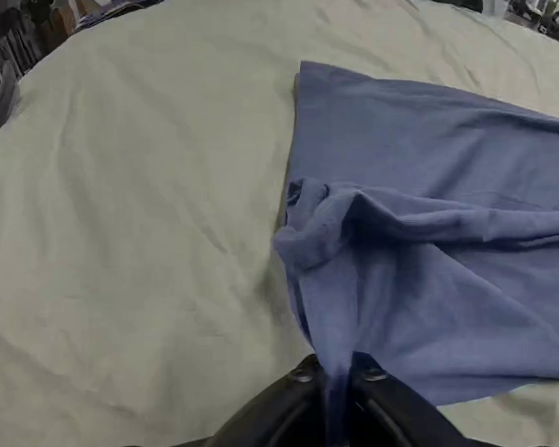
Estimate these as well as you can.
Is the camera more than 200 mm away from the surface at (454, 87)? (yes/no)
Yes

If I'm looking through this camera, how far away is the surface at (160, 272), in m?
That's 0.17 m.

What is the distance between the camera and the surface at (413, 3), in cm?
The depth is 51 cm.

